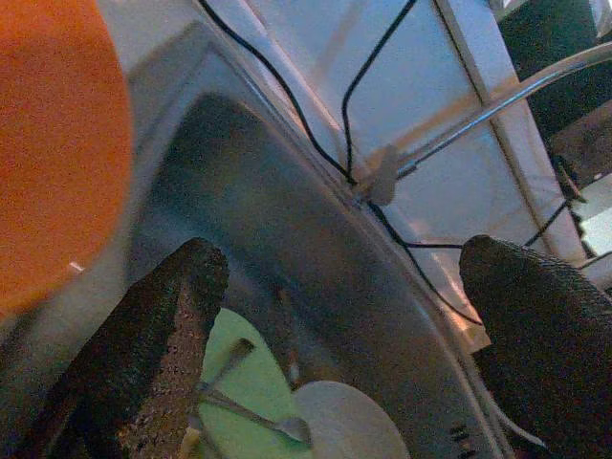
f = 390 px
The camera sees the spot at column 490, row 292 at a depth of 9.0 centimetres.
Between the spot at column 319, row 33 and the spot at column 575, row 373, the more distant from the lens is the spot at column 319, row 33.
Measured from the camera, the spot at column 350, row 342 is 51.8 centimetres away.
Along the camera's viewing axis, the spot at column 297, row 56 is 42.0 centimetres out.
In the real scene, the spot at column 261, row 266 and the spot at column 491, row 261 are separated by 39.0 centimetres, point to point.
